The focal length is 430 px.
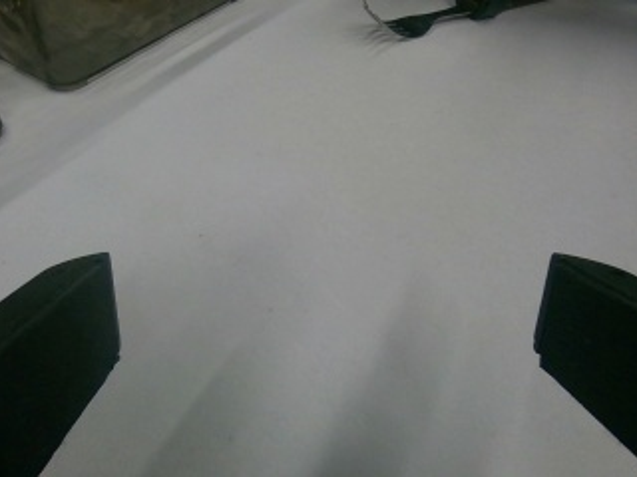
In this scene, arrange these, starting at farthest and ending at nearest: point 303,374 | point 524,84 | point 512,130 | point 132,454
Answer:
point 524,84, point 512,130, point 303,374, point 132,454

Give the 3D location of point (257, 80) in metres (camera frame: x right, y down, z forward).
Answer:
(-0.032, -0.083, 0.225)

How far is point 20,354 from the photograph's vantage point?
58 millimetres

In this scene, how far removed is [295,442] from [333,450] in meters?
0.011

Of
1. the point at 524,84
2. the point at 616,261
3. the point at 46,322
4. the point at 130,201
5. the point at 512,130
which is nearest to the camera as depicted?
the point at 46,322

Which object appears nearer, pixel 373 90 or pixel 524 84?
pixel 373 90

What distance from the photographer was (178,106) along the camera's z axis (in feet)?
0.659

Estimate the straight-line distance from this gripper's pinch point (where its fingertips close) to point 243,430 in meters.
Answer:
0.051

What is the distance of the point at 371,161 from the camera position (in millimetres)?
198

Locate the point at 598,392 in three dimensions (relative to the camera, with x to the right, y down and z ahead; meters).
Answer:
(0.047, 0.026, 0.077)

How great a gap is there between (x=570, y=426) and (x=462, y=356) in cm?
3.6

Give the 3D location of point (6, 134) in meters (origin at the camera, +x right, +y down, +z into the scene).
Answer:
(-0.131, -0.044, 0.172)

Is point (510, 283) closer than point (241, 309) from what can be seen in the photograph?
No

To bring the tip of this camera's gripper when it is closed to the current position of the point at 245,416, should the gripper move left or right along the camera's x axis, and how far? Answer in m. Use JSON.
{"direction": "left", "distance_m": 0.022}

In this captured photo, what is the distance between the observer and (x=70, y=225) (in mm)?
150

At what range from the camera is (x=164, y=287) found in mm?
141

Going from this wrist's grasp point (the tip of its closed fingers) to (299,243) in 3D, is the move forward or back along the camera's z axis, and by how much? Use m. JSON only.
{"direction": "forward", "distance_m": 0.049}

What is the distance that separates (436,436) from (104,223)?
5.18 inches

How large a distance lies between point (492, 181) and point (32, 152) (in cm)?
20.0

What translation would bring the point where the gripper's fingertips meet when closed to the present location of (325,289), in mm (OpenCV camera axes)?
(1, 10, 38)

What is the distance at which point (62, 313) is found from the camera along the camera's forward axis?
0.221ft

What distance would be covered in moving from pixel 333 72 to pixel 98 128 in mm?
128

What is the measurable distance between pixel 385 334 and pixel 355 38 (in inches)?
7.93

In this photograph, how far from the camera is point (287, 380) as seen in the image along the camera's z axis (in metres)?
0.130

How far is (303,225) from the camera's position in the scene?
168 mm

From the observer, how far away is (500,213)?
0.191 meters

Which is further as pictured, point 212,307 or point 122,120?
point 122,120
